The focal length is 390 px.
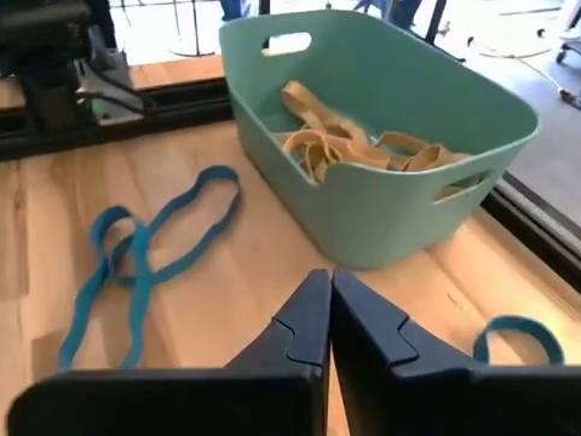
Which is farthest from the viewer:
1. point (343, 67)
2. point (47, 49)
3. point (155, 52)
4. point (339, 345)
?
point (155, 52)

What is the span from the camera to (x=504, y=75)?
2.736 metres

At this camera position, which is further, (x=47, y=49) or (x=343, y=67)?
(x=343, y=67)

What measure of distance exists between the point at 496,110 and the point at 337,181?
0.577 feet

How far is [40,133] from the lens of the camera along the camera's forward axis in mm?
403

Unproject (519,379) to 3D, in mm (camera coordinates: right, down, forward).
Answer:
(20, 14, 34)

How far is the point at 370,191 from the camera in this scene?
0.249 m

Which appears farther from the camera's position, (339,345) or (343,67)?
(343,67)

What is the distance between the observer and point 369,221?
274mm

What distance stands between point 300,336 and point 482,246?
13.37 inches

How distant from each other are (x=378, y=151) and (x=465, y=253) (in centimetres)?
12.3

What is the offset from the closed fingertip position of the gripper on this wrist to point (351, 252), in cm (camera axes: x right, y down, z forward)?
(3.6, 0.9, 20.1)

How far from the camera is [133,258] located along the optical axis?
0.973 ft

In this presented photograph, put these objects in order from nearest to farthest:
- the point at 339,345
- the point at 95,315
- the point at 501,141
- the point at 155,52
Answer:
the point at 339,345
the point at 95,315
the point at 501,141
the point at 155,52

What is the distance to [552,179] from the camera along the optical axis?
1897 millimetres

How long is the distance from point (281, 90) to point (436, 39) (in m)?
3.178

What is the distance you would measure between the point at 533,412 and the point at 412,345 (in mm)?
29

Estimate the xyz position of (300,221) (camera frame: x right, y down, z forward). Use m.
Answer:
(0.010, 0.003, 0.354)

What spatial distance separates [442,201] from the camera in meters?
0.280

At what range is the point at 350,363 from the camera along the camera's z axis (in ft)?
0.261

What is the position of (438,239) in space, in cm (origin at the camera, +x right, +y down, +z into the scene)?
(13.1, 1.9, 34.5)

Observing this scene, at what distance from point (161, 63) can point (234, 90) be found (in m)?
0.264

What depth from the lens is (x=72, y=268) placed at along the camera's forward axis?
0.312 m

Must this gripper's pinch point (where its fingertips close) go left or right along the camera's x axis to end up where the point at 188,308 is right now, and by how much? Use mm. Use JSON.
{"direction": "left", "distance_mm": 88}

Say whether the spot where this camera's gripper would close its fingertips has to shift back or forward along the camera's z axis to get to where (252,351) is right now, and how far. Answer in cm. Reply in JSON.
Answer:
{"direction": "back", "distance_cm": 4.7}

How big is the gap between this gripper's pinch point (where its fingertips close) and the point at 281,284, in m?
0.209

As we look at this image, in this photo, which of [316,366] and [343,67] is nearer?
[316,366]
